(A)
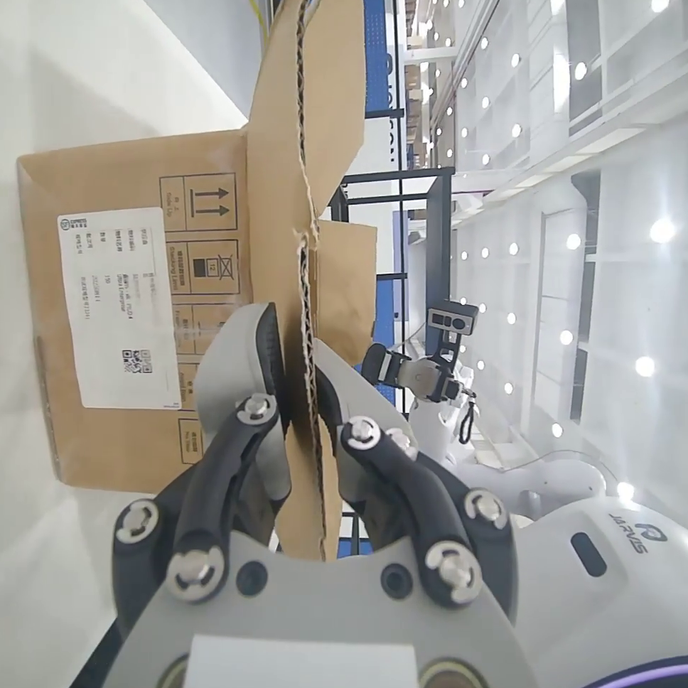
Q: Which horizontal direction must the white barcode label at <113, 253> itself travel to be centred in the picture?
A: right
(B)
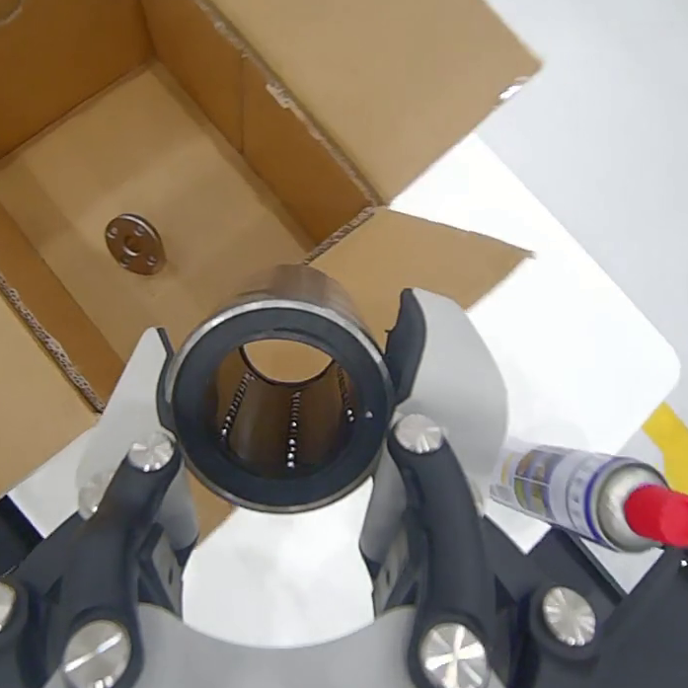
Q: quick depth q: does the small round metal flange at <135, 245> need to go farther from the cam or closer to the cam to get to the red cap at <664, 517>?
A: closer
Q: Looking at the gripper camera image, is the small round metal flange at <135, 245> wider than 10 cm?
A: no
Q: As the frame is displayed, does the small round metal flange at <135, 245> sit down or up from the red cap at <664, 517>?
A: up
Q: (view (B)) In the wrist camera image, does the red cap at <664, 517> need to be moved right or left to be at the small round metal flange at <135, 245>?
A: left
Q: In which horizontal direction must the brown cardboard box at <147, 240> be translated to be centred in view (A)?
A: right
